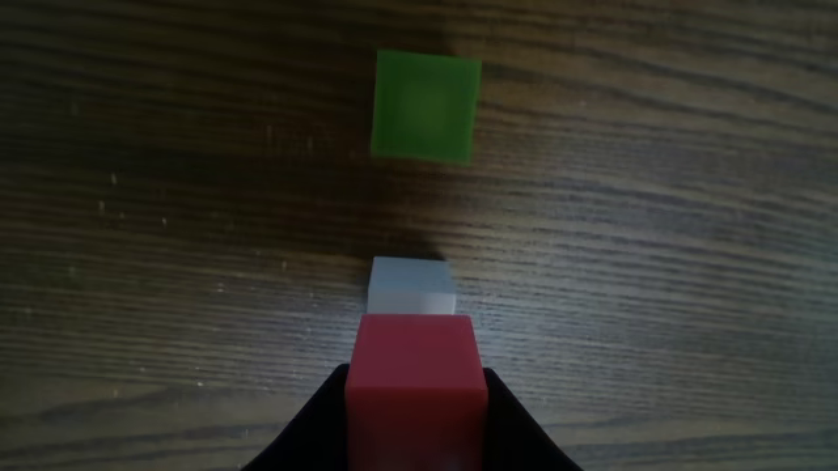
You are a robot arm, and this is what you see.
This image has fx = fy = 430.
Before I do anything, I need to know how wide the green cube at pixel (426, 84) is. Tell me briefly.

The real width of the green cube at pixel (426, 84) is roughly 1 inch.

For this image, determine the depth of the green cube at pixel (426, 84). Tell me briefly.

From the lens, the green cube at pixel (426, 84) is about 4 inches away.

